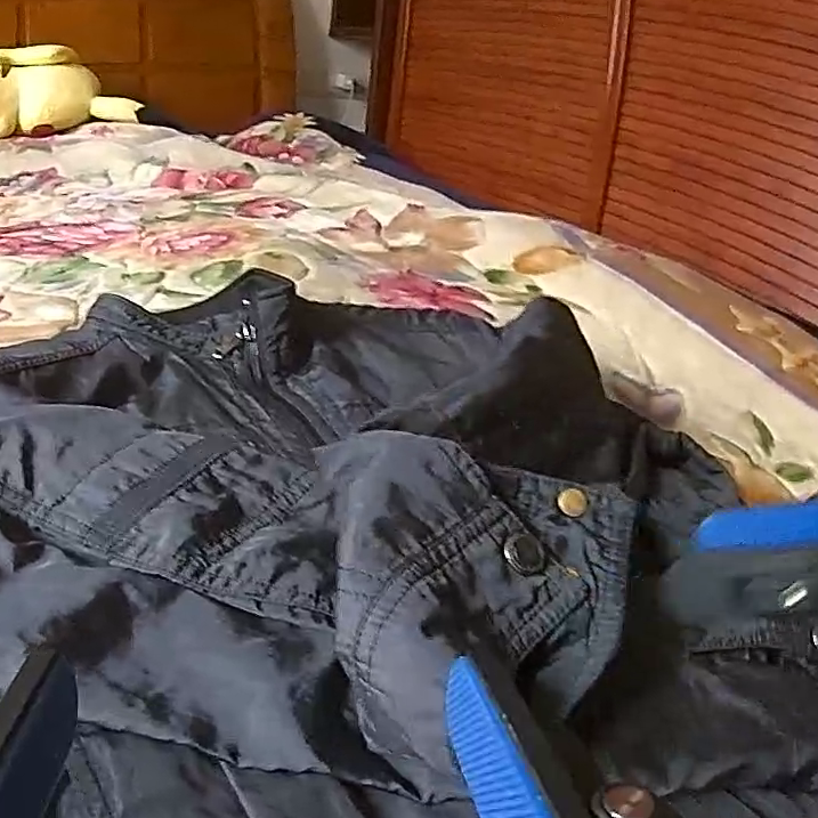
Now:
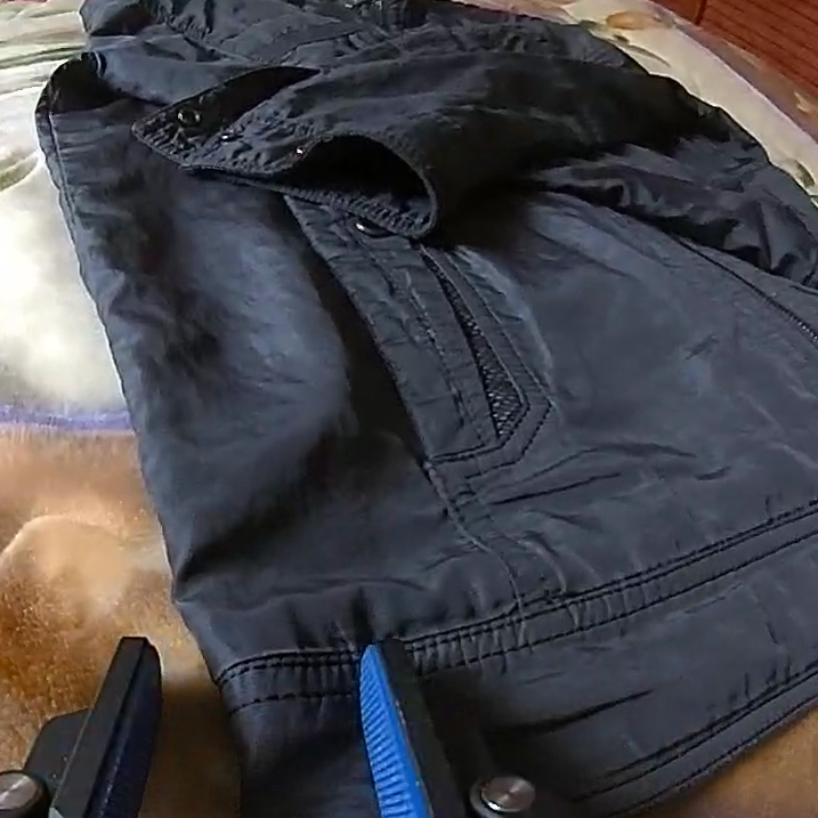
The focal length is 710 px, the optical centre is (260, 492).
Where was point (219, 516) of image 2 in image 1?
out of view
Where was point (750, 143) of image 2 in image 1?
[716, 465]
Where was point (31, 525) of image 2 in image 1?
out of view
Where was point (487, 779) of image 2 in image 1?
on the gripper
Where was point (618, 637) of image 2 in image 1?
out of view
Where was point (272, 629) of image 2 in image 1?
out of view
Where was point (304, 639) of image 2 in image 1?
out of view
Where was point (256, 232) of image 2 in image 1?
out of view
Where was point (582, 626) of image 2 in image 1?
out of view
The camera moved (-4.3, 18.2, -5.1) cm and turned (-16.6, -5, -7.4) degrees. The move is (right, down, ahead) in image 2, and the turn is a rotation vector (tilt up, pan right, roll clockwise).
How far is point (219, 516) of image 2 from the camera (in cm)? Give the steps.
Match in image 1: out of view, so can't triangulate
Estimated depth ~ 13.8 cm
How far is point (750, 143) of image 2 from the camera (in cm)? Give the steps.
Match in image 1: (716, 465)
Lens distortion: too large to triangulate
Estimated depth ~ 39.1 cm
